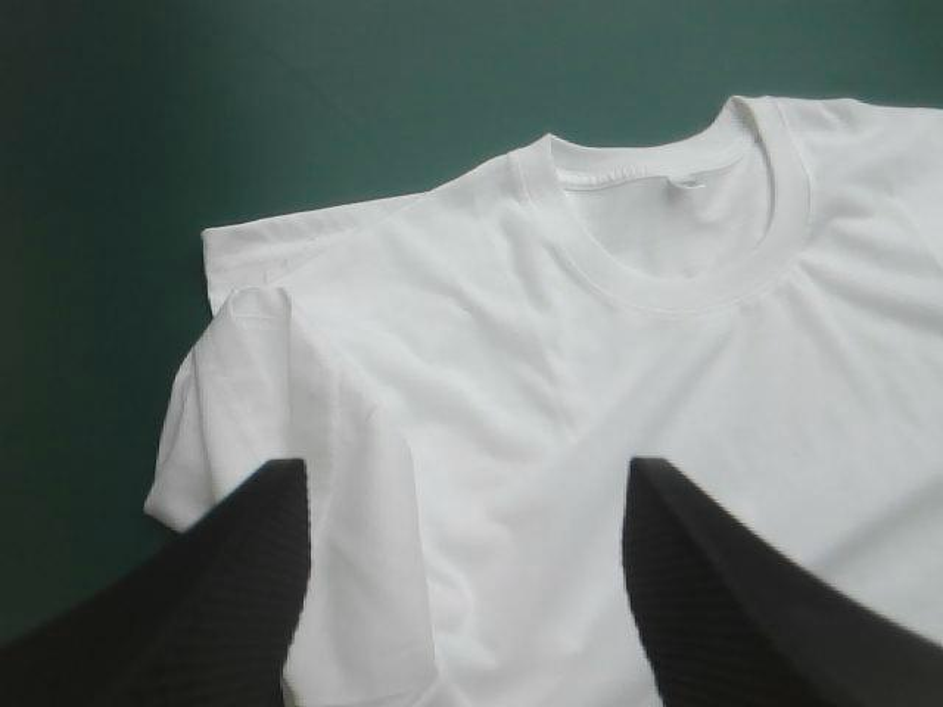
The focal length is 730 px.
required lateral move for the T-shirt at [712, 301]: right
the sleeve at [267, 389] sideways correction (mm): left: 93
the sleeve at [267, 389] depth along approach from the jaw tips (mm): 207
fingertip approach distance the T-shirt at [712, 301] (mm): 277
